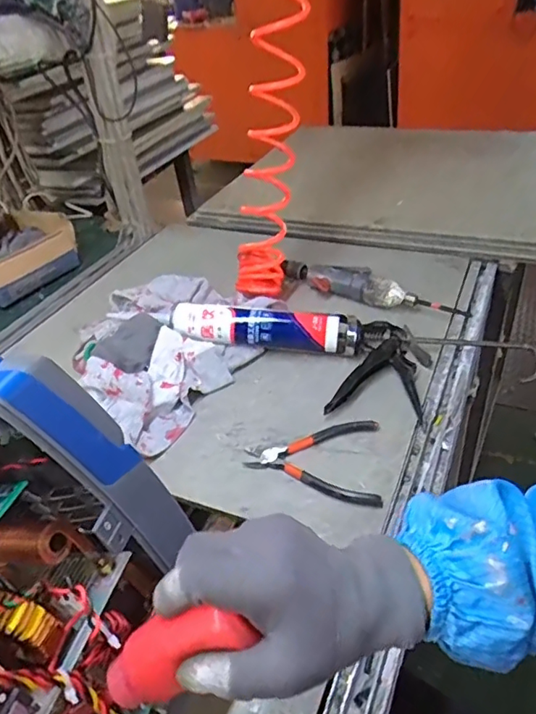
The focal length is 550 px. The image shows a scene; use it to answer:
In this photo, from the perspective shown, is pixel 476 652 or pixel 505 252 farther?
pixel 505 252

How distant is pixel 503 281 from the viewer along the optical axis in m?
1.005

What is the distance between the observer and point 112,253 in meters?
1.136

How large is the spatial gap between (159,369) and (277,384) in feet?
0.503

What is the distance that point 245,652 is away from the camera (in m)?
0.283

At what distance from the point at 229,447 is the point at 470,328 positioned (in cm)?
39.9

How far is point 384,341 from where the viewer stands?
29.04 inches

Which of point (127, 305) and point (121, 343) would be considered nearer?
point (121, 343)

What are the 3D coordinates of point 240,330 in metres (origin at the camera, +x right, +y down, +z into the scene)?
(-0.037, -0.036, 0.748)

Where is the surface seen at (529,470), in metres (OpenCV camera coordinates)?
(0.721, 0.313, 1.507)

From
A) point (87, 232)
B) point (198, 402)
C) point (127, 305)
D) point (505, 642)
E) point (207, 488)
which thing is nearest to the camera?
point (505, 642)

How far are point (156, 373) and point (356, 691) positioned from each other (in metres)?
0.418

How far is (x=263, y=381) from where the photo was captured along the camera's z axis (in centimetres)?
72.1

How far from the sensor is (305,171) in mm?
1510

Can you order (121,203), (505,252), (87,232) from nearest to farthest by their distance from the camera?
(505,252) < (121,203) < (87,232)

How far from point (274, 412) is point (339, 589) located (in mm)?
380

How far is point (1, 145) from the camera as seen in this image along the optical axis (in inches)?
46.74

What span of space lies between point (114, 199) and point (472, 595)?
100.5 centimetres

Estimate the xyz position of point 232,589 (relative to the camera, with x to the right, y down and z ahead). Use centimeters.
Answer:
(-1.8, 11.8, 27.6)

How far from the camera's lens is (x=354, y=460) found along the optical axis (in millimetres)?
593

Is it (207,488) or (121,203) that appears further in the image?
(121,203)

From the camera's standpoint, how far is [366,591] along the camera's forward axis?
304mm

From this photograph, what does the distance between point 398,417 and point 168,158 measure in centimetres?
128.1
